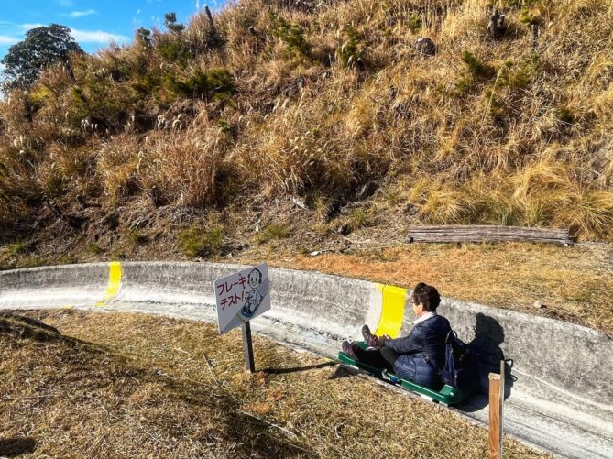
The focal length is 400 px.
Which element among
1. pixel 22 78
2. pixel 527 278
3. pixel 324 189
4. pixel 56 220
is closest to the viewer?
pixel 527 278

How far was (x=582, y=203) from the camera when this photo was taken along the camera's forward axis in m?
6.13

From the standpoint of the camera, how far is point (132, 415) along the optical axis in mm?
2948

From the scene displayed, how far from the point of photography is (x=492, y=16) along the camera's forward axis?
29.5 feet

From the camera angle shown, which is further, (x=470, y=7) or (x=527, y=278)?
(x=470, y=7)

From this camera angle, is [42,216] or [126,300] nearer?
[126,300]

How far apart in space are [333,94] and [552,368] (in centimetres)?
814

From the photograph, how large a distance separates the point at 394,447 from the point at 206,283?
421cm

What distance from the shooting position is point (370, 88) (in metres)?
9.80

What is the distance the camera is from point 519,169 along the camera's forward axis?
734 centimetres

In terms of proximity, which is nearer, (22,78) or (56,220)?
(56,220)

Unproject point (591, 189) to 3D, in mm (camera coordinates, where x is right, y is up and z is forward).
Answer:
(4750, 674, 6600)

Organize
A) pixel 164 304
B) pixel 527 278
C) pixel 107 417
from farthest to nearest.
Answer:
pixel 164 304
pixel 527 278
pixel 107 417

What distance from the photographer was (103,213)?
31.0 feet

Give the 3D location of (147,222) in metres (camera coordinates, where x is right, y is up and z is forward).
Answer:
(-3.42, 0.16, 8.75)

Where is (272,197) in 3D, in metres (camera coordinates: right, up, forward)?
(-0.70, 0.67, 8.35)

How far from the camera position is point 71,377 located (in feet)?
11.3

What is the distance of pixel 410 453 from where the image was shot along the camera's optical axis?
2.81 meters

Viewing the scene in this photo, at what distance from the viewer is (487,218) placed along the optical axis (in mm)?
6651

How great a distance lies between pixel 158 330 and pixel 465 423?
155 inches

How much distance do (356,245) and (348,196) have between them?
1572mm

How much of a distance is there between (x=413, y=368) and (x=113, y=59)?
50.0 feet

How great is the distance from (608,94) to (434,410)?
707 centimetres
